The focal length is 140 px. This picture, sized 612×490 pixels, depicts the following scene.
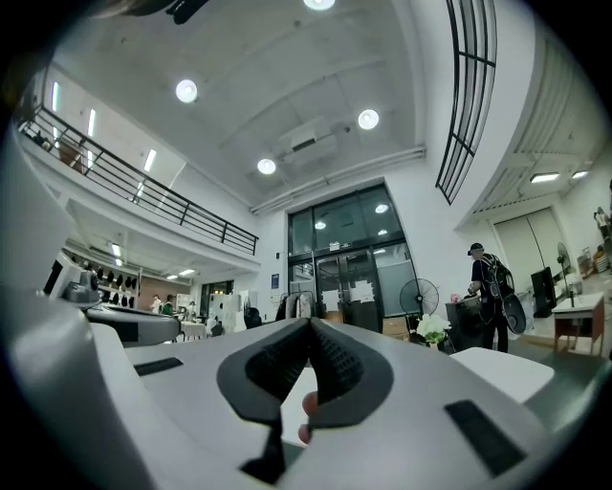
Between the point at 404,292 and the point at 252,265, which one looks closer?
the point at 404,292

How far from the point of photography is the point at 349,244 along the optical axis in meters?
4.138

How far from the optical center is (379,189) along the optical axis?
4.379 meters

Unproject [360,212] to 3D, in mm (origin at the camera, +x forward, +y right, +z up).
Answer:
(4437, 1593, 1120)

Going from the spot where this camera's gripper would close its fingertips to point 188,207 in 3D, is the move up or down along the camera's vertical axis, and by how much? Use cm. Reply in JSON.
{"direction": "up", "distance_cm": 120.0}

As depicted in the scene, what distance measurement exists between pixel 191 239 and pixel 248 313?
2.305 meters

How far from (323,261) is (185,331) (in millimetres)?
5297

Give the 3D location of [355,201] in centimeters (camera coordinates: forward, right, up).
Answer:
(465.2, 151.8, 156.9)

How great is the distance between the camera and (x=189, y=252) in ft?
10.067

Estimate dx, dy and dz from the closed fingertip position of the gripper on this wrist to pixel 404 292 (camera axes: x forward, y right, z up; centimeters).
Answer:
(295.3, 229.0, -101.8)

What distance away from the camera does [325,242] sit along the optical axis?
4661mm

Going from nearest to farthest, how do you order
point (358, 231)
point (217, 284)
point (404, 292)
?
1. point (404, 292)
2. point (358, 231)
3. point (217, 284)

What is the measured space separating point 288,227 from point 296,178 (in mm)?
1996

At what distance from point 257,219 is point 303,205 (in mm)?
2156

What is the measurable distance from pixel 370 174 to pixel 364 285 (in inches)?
138.48

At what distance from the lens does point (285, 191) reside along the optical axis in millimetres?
5602

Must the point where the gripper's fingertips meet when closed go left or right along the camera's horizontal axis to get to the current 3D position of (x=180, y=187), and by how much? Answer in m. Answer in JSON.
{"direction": "left", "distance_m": 3.755}

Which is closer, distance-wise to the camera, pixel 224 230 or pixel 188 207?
pixel 188 207

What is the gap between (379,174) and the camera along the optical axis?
414.7 centimetres

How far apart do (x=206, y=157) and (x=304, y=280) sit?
215.38 inches

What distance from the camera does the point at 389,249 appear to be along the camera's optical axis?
3.645 meters

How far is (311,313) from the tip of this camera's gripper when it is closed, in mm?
4151

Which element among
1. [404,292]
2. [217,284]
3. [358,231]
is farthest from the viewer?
[217,284]

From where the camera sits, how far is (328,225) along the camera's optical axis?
483.8 cm

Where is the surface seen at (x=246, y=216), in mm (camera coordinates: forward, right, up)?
(5389, -2527, 1232)

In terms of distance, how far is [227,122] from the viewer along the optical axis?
3.287 metres
